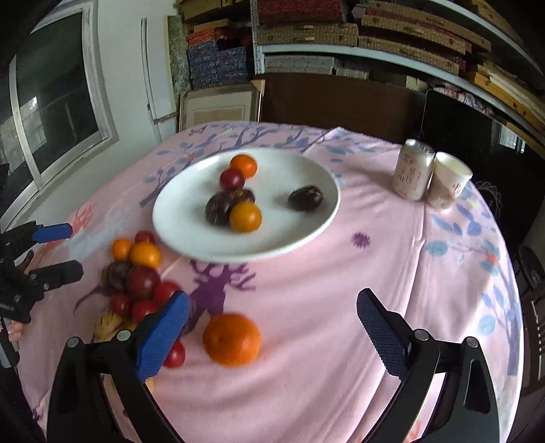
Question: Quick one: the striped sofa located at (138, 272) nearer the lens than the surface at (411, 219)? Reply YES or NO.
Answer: I don't see any striped sofa in this image.

Question: Where in the image do you see the white plate, and how far from the camera (in mm)?
Answer: (296, 177), 321 mm

Question: Point to a lone orange, then give the depth in mm.
Answer: (232, 339), 133 mm

Question: Does the photo show a pink tablecloth? Reply YES or NO.
Answer: YES.

